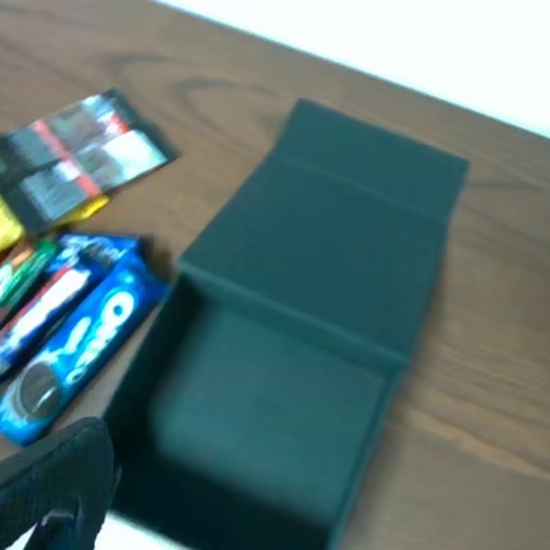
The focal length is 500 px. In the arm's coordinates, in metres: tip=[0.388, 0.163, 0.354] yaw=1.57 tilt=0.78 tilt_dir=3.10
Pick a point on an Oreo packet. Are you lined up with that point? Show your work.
Oreo packet: at (77, 352)
Going straight down, the gripper lands at: (329, 455)
Offset right in the image ≈ -0.212 m
Offset up in the image ≈ 0.079 m
Image right, in the arm's axes = (cos(yaw), sin(yaw)) = (cos(1.57), sin(1.57)) = (0.001, 1.000)
Image up, in the arm's axes = (-sin(yaw), cos(yaw)) = (-1.000, 0.001)
Move = offset right * image right + offset up * image up = -0.212 * (0.001, 1.000) + 0.079 * (-1.000, 0.001) = (-0.079, -0.212) m
Target = tip + move = (0.388, 0.163) + (-0.079, -0.212) = (0.309, -0.049) m
Distance to move = sqrt((-0.079)^2 + (-0.212)^2) = 0.226 m
Lined up (within 0.02 m)? 0.226 >= 0.02, so no
